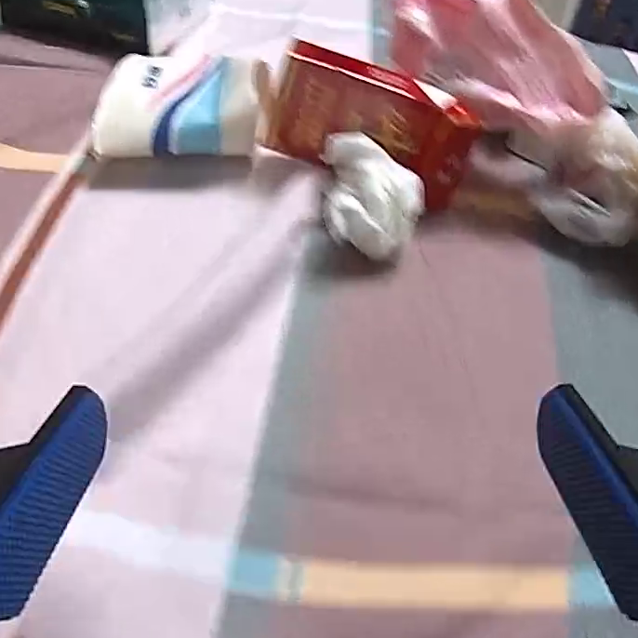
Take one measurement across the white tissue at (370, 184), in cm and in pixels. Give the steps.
Actual size ≈ 4.7 cm
Edge pixels: (341, 242), (387, 152)
Apparent size = √((387 − 341)² + (242 − 152)²) = 101 px
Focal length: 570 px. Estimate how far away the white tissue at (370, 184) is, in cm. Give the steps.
Distance = focal length × actual size / apparent size = 570 × 4.7 / 101 = 26.5 cm
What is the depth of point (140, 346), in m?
0.22
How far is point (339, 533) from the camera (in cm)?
17.7
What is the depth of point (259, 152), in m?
0.31
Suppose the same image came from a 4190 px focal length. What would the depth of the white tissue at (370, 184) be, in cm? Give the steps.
Distance = focal length × actual size / apparent size = 4190 × 4.7 / 101 = 195.0 cm
